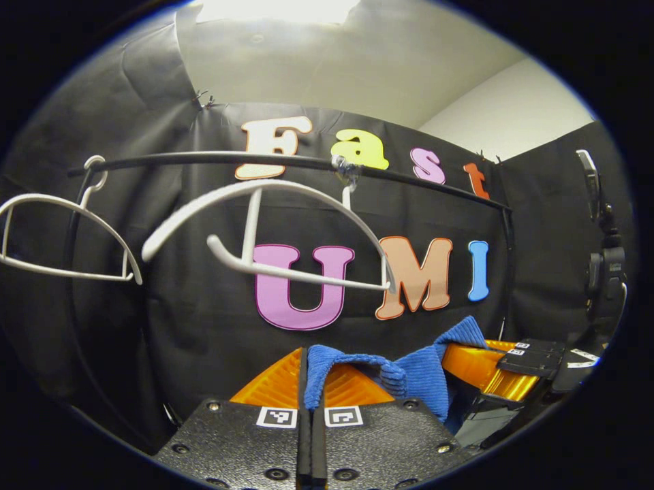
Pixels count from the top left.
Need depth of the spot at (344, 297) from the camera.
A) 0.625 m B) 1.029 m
A
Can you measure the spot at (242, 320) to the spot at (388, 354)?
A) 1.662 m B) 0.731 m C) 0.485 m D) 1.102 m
C
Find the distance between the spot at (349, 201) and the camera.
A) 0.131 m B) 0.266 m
B
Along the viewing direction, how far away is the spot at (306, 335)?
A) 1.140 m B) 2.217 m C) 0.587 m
C
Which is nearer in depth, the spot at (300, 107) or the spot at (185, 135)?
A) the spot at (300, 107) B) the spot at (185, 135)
B
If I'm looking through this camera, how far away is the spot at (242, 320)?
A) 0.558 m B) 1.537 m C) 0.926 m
A
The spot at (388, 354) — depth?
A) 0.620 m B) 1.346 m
A
